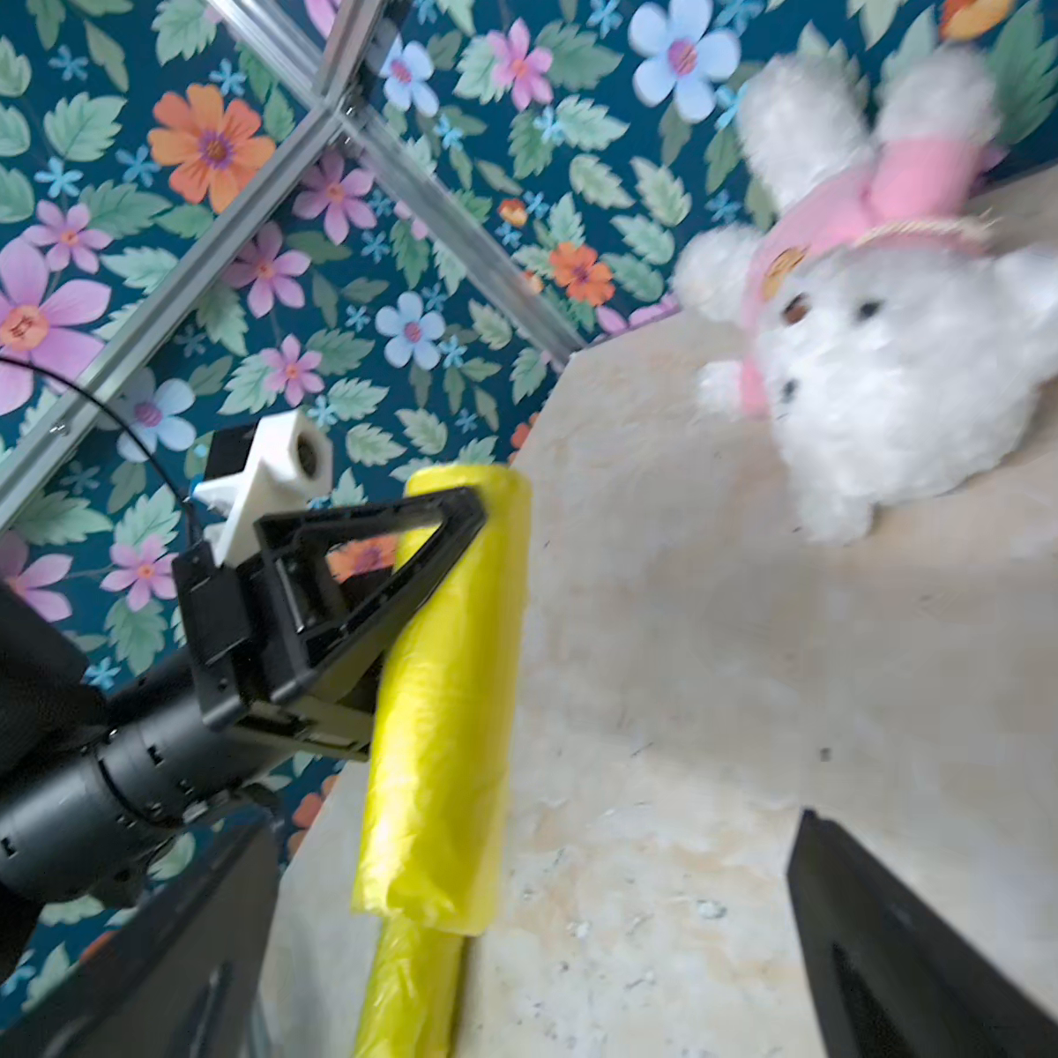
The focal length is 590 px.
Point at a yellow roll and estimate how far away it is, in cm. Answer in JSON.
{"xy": [427, 879], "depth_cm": 17.3}
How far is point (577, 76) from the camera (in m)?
0.506
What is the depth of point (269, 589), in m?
0.188
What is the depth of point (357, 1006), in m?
0.393
